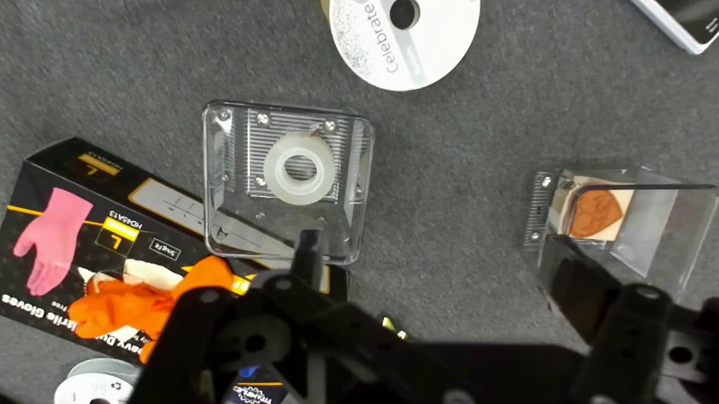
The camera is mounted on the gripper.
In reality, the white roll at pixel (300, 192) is 2.1 inches wide.
